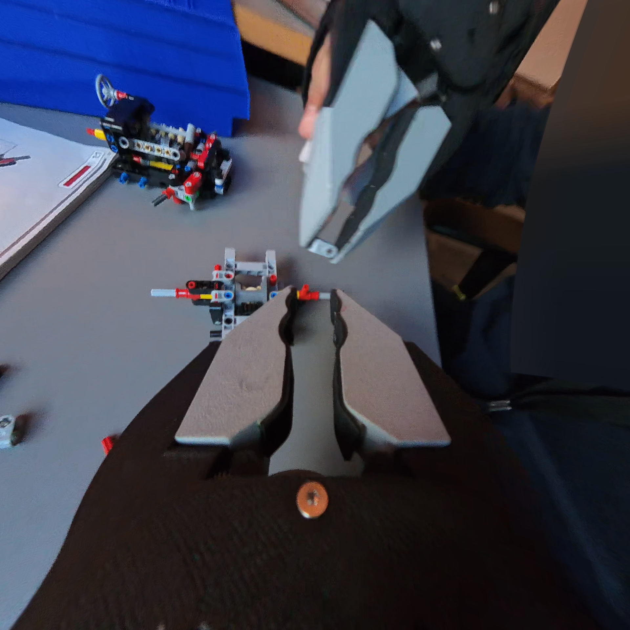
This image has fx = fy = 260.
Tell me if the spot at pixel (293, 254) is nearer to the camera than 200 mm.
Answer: no
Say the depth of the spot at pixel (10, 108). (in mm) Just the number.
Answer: 251
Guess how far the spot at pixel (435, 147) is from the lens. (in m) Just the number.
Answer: 0.151
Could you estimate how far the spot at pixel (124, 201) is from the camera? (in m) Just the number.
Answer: 0.231
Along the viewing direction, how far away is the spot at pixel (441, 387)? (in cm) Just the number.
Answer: 7.7
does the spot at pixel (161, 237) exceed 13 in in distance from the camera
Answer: no
